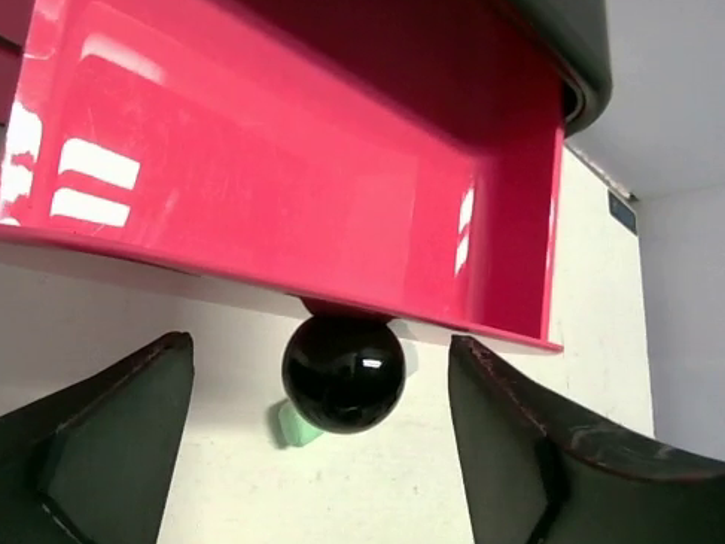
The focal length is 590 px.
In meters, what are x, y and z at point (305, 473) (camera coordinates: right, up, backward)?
(-0.030, -0.108, -0.311)

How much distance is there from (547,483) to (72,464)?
0.222ft

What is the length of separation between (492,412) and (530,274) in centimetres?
10.5

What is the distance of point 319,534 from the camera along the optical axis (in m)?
0.311

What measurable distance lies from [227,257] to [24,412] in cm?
6.4

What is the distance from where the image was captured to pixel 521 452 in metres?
0.089

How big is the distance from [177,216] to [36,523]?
0.250ft

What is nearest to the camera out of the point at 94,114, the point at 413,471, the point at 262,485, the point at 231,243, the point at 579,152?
the point at 94,114

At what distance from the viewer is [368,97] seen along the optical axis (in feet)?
0.588

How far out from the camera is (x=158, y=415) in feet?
0.402

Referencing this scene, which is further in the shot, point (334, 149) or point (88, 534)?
point (334, 149)

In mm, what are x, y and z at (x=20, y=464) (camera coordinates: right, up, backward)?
(-43, -24, -70)

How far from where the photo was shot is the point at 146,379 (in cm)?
11.5

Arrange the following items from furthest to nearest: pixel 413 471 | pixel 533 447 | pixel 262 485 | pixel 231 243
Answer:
pixel 413 471, pixel 262 485, pixel 231 243, pixel 533 447

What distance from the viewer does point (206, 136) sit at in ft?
0.461

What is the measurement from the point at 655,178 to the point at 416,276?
0.727 meters

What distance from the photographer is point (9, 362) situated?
0.211m

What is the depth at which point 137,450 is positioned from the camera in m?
0.110

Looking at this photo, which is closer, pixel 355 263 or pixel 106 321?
pixel 355 263

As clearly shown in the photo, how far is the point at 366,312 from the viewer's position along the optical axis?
139 millimetres

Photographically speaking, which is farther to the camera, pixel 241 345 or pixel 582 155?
pixel 582 155

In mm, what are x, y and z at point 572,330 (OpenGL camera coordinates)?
(216, -60, -610)

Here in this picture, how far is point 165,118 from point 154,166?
1.2 centimetres
